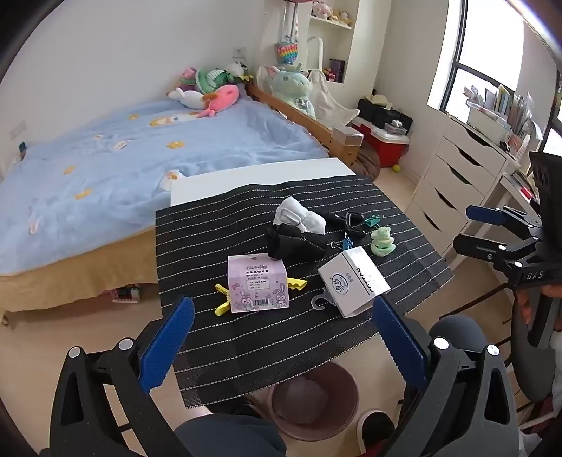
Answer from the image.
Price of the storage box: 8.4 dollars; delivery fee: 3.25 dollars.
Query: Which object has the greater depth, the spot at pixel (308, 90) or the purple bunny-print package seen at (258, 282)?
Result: spot at pixel (308, 90)
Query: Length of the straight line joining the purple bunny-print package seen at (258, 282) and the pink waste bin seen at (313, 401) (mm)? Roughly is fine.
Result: 513
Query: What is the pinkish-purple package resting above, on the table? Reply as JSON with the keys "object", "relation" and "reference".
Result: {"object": "pinkish-purple package", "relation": "on", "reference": "black striped mat"}
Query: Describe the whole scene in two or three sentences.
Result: This is a bedroom with a table in the middle, a bed with light blue bedding behind it and a white chest of drawers to the right. Various small items lie on the table, and plush toys sit on the bed. Two gripper fingers with blue pads reach in from the bottom, and another black gripper device is held at the right.
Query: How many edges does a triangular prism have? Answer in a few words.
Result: Nine edges
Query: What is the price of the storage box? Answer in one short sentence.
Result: The storage box costs 8.4 dollars.
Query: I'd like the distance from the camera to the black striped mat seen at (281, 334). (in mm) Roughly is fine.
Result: 211
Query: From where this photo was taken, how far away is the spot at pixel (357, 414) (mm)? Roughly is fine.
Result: 489
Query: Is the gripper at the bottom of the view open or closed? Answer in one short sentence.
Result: The gripper is open.
